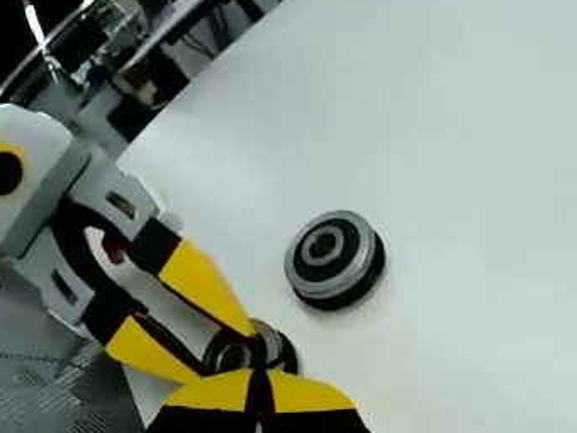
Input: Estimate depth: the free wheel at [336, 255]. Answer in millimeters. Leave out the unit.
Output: 146
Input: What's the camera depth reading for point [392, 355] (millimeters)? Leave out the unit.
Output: 124
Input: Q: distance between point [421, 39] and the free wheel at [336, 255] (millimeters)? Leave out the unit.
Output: 210
